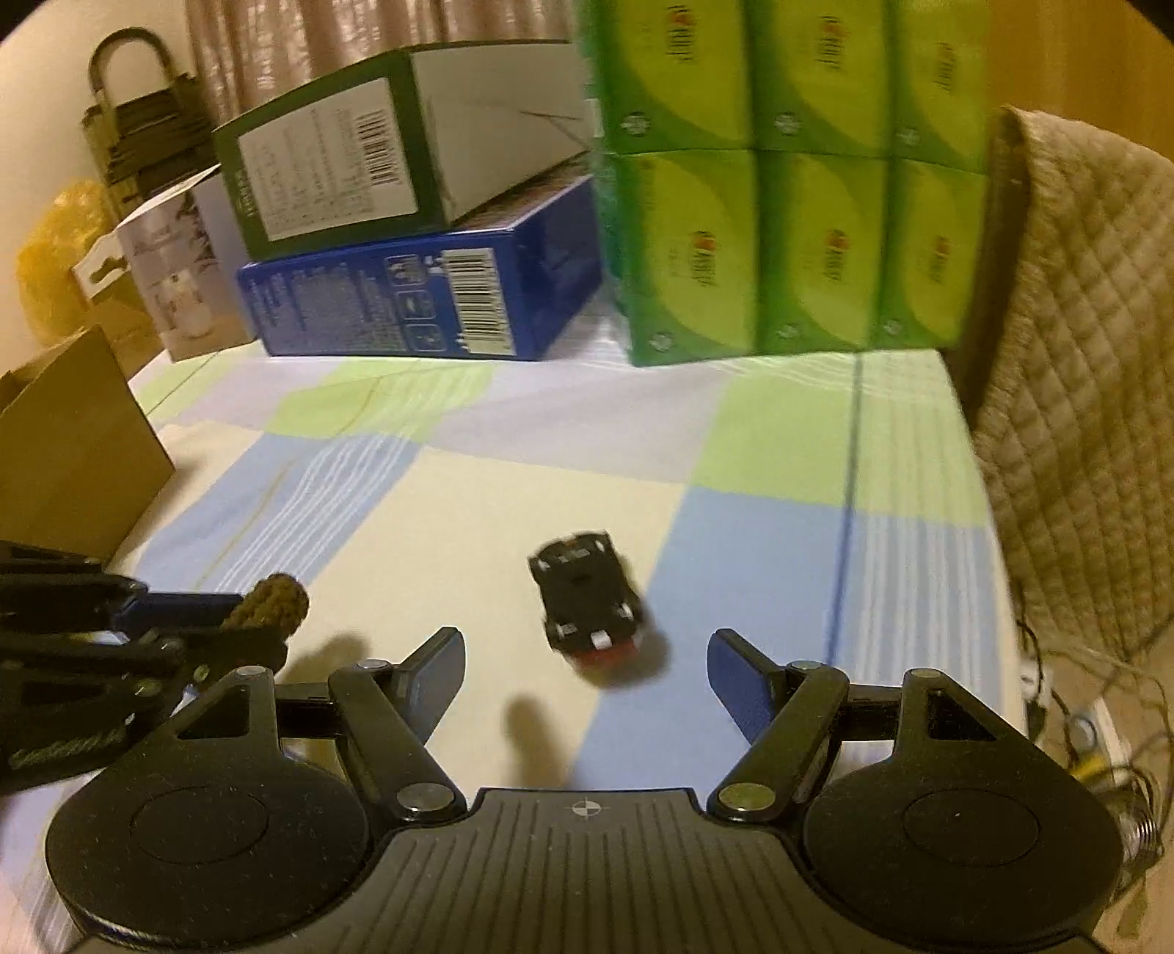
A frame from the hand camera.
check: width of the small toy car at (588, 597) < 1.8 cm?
No
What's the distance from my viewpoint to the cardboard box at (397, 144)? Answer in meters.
Approximately 0.258 m
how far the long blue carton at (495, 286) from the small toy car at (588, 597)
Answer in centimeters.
Approximately 21.2 cm
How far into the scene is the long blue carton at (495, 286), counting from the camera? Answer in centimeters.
Approximately 31.1 cm
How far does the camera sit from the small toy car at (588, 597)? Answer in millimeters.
Approximately 190 mm
